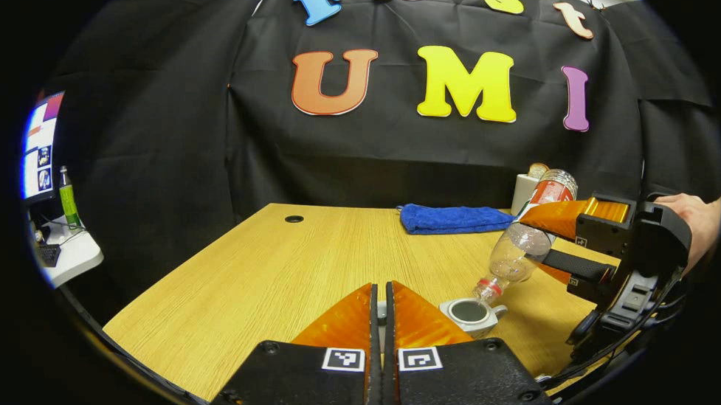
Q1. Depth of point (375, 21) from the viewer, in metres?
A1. roughly 0.639 m

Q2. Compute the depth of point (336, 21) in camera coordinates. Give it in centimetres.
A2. roughly 66.1 cm

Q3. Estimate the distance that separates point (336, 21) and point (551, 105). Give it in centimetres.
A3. roughly 91.1 cm

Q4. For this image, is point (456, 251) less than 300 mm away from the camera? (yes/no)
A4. no

